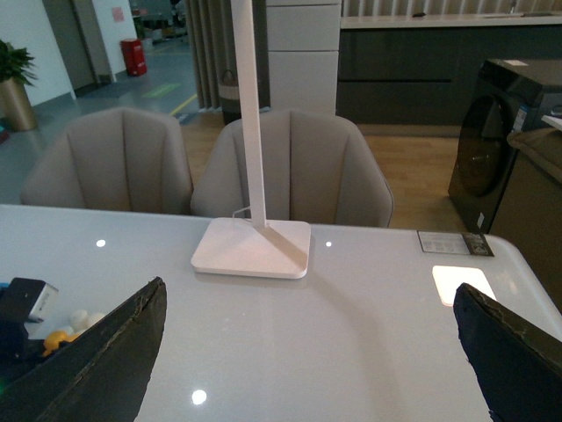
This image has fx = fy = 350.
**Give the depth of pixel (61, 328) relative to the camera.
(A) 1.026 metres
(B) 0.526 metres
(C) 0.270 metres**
B

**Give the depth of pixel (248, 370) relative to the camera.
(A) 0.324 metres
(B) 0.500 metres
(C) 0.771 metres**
B

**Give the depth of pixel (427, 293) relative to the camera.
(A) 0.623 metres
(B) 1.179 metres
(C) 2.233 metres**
A

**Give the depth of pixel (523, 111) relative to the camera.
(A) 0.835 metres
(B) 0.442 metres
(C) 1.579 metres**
C

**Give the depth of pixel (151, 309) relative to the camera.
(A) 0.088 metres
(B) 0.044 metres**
A

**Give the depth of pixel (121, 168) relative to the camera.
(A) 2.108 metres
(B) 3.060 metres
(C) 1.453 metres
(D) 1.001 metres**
D

